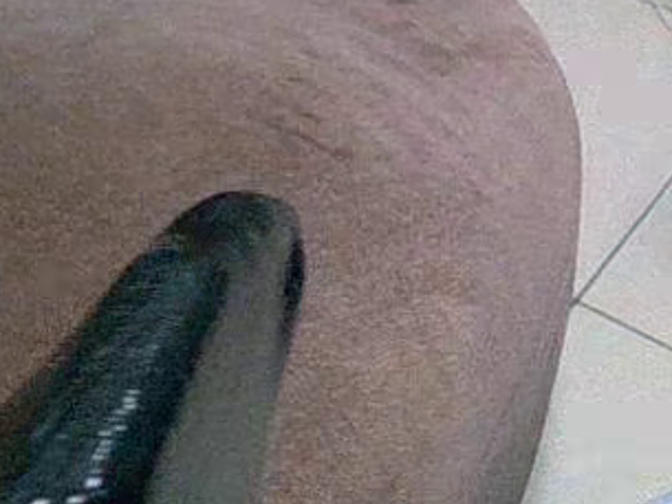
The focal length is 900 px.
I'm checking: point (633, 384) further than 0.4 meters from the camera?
yes
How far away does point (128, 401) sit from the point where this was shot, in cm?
6.7 centimeters
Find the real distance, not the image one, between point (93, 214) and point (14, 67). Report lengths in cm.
9.0 centimeters
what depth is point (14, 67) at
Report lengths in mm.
340 millimeters
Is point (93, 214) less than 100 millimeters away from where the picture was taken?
no
